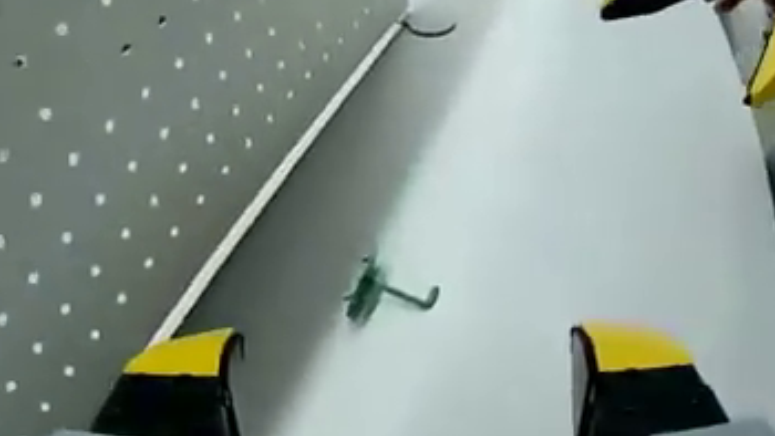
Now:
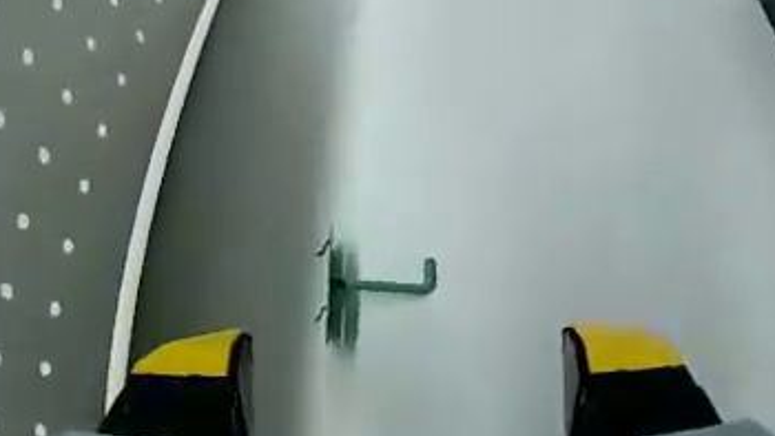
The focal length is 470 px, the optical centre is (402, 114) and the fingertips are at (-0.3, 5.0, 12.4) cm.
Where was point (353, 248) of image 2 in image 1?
[388, 261]
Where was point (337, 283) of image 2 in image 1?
[368, 280]
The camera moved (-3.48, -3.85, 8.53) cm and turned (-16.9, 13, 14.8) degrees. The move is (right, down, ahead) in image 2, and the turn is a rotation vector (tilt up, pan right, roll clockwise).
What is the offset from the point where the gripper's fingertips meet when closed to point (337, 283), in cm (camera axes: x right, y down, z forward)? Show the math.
Match in image 1: (368, 280)
Lens distortion: small
Without the rotation = (368, 280) rotated by (16.9, -13, -14.8) degrees = (289, 155)
Shift in y = 155 - 283 = -128 px
Pixels from centre = 155 - 114 = 41 px
Depth = (focal length * move down - pixels from centre * move ahead) / shift = (470 * (-3.85) - 41 * 8.53) / (-128) = (-1809.5 - 349.73) / (-128) = -2159.23 / (-128) = 16.9 cm
Right of the camera: about -2.5 cm
Down from the camera: about 6.4 cm
Offset = (right, down, depth) - fingertips = (-2.5, 6.4, 16.9) - (-0.3, 5.0, 12.4) = (-2.2, 1.4, 4.5) cm
Between the fingers? no
